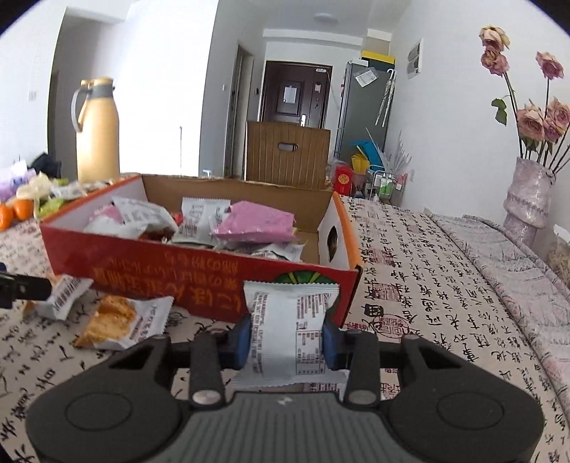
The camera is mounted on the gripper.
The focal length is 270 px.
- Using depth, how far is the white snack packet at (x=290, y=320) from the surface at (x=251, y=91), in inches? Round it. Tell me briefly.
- From the white snack packet at (x=290, y=320) to the surface at (x=251, y=91) it is 172 inches.
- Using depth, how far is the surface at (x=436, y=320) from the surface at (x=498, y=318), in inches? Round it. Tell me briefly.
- From the surface at (x=436, y=320) to the surface at (x=498, y=318) it is 4 inches.
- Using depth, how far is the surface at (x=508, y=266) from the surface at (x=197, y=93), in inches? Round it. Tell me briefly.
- From the surface at (x=508, y=266) to the surface at (x=197, y=93) it is 112 inches.
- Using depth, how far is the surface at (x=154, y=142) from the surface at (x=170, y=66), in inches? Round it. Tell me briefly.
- From the surface at (x=154, y=142) to the surface at (x=170, y=66) it is 35 inches.
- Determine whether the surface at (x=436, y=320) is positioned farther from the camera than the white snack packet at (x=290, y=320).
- yes
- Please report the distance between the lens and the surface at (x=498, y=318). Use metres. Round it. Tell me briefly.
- Looking through the camera, the surface at (x=498, y=318) is about 0.25 metres away.
